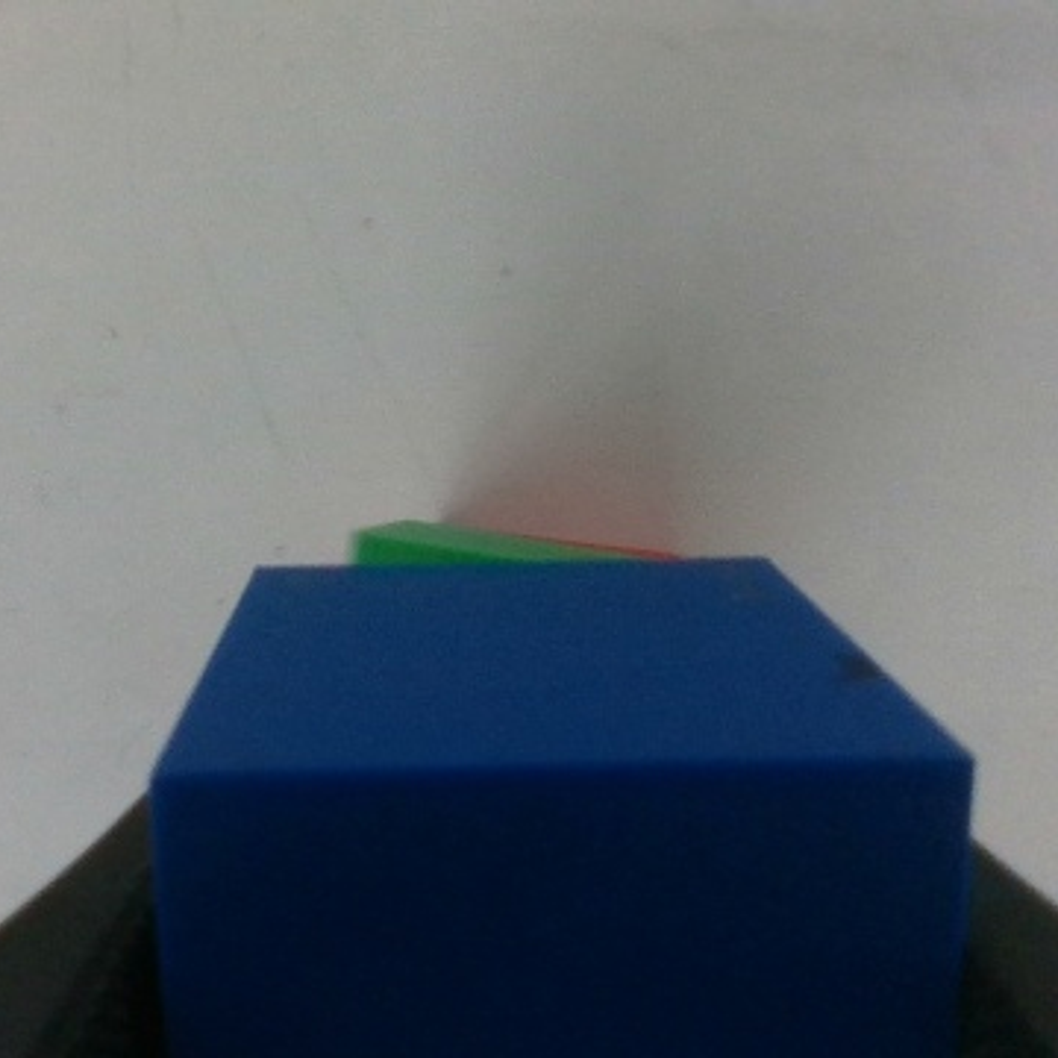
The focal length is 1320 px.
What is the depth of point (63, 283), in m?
0.27
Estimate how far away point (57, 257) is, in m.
0.28
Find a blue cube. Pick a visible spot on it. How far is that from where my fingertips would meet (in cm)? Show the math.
Where the fingertips would meet: pixel (515, 894), depth ≈ 11.9 cm
Blue cube: pixel (559, 797), depth ≈ 9.6 cm
Forward = object depth - fingertip depth = 9.6 - 11.9 = -2.3 cm
Right of the fingertips ≈ 0.2 cm
Down from the fingertips ≈ -1.3 cm
Distance = sqrt(forward^2 + right^2 + down^2) = sqrt((-2.3)^2 + 0.2^2 + (-1.3)^2) = 2.6 cm
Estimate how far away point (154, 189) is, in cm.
27.4
